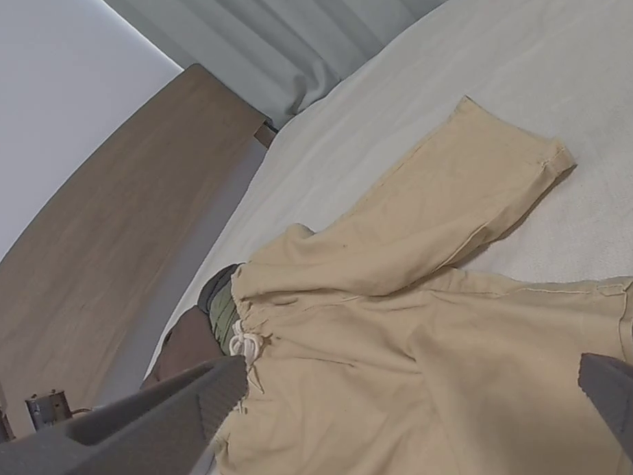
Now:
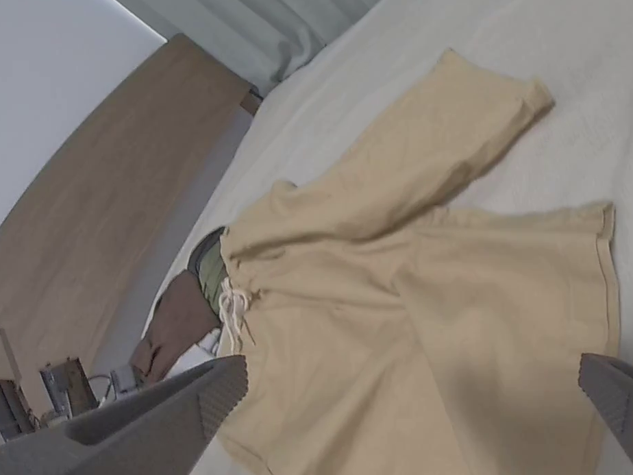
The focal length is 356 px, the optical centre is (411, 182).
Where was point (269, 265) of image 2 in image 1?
[281, 312]
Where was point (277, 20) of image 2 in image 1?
[293, 55]
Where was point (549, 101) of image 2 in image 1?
[570, 164]
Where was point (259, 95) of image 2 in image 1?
[273, 128]
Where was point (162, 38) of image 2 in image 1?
[179, 67]
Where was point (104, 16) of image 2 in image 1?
[122, 43]
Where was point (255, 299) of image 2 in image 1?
[267, 344]
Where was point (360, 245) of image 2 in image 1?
[375, 302]
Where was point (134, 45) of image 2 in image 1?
[151, 73]
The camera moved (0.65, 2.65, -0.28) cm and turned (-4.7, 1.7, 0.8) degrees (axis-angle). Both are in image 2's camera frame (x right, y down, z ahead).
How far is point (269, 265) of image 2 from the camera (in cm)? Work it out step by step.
In image 1: (281, 312)
Lens distortion: too large to triangulate
Estimated depth ≈ 40.7 cm
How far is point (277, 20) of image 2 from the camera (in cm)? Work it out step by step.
In image 1: (293, 55)
Lens distortion: too large to triangulate
Estimated depth ≈ 121.8 cm
